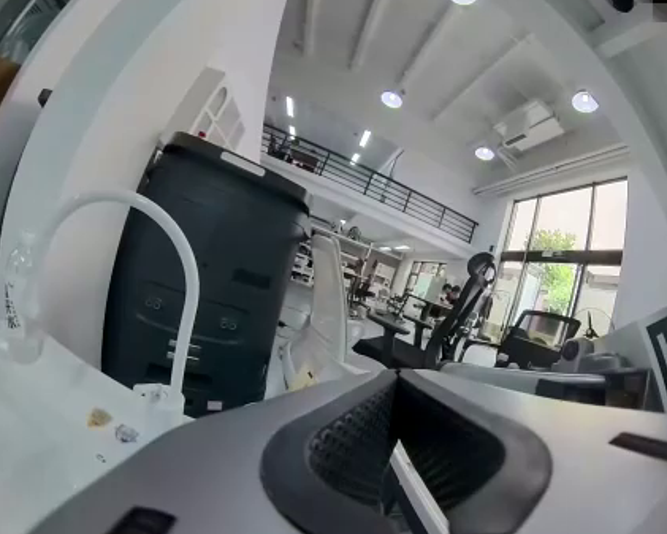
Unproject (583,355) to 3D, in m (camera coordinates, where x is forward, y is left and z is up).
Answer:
(0.109, -0.178, -0.072)

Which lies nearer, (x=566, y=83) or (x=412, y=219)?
(x=566, y=83)

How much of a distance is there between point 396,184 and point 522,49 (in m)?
4.073

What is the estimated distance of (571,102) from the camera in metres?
2.471

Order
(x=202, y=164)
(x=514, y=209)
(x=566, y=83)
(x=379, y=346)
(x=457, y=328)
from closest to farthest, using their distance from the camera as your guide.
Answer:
(x=202, y=164) < (x=457, y=328) < (x=379, y=346) < (x=566, y=83) < (x=514, y=209)

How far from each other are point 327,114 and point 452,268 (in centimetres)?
535.6

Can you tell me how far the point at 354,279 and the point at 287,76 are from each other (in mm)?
5286

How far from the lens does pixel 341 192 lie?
550.1 cm

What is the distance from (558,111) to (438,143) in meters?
3.071

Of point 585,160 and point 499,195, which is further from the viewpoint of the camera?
point 499,195

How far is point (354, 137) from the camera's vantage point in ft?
19.163

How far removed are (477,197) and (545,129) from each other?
2885 millimetres

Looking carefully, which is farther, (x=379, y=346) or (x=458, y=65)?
(x=458, y=65)

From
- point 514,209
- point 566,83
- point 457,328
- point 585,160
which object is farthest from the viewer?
point 514,209

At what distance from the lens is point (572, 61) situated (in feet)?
5.975

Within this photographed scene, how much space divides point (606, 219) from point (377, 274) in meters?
5.402

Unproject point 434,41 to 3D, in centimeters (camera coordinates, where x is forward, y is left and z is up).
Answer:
(310.7, -159.7, 422.5)

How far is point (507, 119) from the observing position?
3.612 metres

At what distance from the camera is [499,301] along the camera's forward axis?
16.203 ft

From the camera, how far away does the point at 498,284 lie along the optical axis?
200.91 inches

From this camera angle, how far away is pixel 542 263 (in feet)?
13.105

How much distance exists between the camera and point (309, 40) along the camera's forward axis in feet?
13.958

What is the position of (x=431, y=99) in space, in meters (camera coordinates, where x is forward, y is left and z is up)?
(4.479, -2.077, 3.951)
